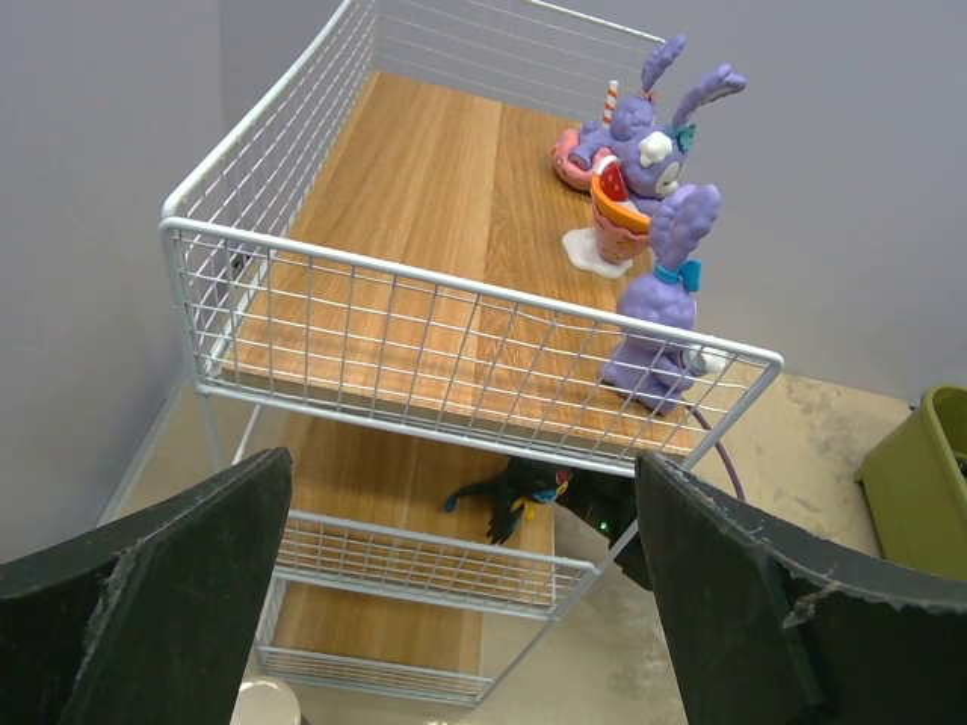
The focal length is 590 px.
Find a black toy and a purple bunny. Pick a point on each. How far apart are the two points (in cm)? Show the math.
Black toy: pixel (525, 484), depth: about 36.5 cm
Purple bunny: pixel (632, 114), depth: about 34.2 cm
Gap across the image: about 22.9 cm
Depth gap = 36.5 - 34.2 = 2.3 cm
Distance = sqrt(gap across the image^2 + depth gap^2) = sqrt(22.9^2 + 2.3^2) = 23.0 cm
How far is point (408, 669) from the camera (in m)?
0.527
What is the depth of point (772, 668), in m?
0.078
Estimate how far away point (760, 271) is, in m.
0.835
